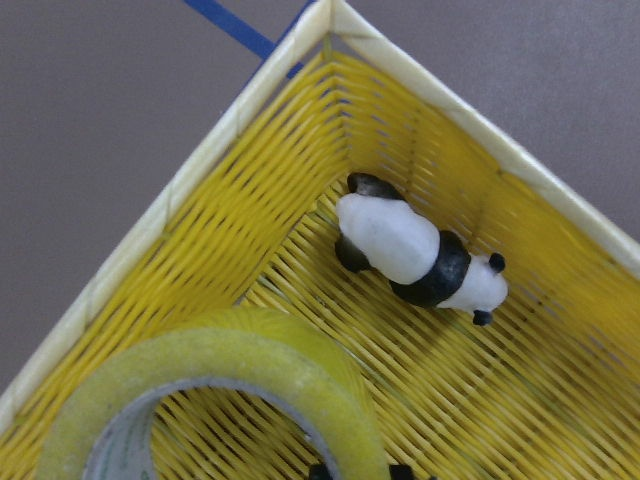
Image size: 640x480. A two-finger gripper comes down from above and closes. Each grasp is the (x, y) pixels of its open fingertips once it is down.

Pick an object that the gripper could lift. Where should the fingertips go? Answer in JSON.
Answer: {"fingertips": [[385, 303], [450, 222]]}

